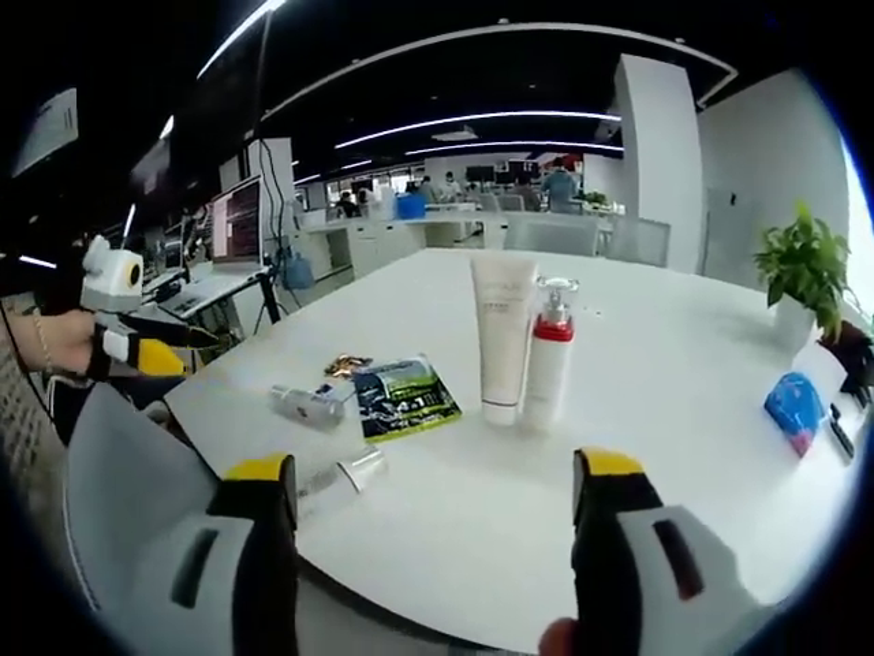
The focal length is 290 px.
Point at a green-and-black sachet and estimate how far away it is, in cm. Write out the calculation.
Pixel: (404, 397)
Opposite edges: (359, 408), (442, 382)
Size in the image = sqrt((442 - 359)^2 + (408 - 382)^2) = 87 px
Physical size ≈ 11.5 cm
Depth = focal length * physical size / size in the image = 290 * 11.5 / 87 = 38.3 cm
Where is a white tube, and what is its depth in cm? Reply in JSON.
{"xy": [504, 335], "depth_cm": 26.0}
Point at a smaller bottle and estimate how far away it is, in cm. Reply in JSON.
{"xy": [344, 477], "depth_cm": 22.5}
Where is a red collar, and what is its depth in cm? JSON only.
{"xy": [553, 331], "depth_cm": 23.7}
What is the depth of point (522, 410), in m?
0.325
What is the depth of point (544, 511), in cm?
20.1
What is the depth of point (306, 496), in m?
0.203
